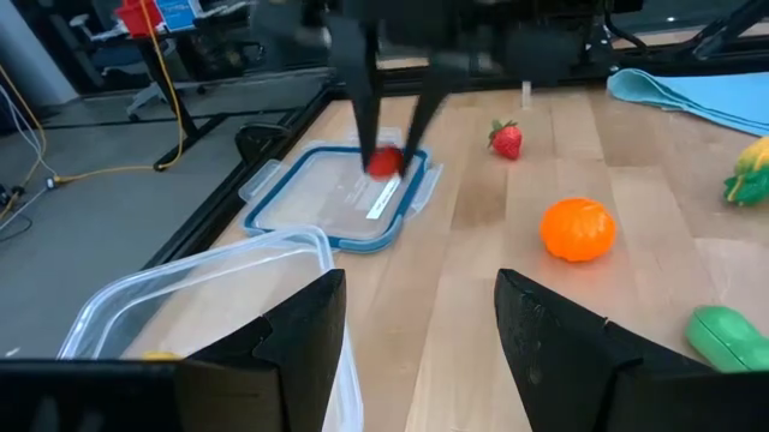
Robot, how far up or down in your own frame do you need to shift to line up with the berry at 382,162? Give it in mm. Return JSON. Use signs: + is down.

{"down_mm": -3}

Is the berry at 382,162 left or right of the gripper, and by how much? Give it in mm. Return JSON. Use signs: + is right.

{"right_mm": -14}

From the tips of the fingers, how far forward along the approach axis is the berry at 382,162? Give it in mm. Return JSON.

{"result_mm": 158}

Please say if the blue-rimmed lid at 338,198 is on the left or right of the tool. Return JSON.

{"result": "left"}

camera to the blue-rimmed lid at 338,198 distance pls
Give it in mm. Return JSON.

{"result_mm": 413}

